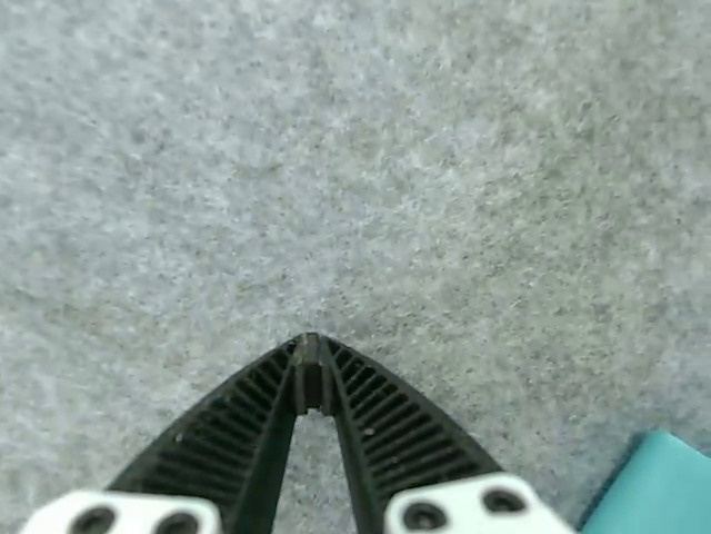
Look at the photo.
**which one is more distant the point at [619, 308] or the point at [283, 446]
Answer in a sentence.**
That's the point at [619, 308].

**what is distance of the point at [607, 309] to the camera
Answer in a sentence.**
Its depth is about 14 cm.

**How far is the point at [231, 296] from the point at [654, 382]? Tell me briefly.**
Roughly 12 cm.

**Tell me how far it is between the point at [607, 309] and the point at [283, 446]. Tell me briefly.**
9 cm or so.

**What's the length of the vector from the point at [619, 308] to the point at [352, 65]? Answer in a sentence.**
The distance is about 10 cm.

